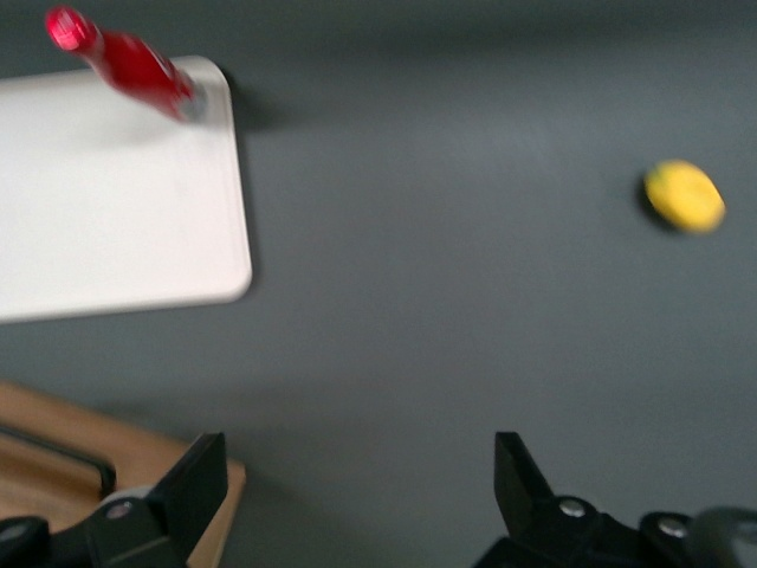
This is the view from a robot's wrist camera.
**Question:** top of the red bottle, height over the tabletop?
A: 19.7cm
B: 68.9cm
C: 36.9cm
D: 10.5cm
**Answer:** A: 19.7cm

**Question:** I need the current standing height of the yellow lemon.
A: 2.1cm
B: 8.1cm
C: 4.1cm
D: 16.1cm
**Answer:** C: 4.1cm

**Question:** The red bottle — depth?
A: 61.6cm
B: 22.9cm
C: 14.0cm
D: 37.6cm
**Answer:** D: 37.6cm

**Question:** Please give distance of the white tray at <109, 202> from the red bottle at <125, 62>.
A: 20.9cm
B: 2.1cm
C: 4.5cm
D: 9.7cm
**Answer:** A: 20.9cm

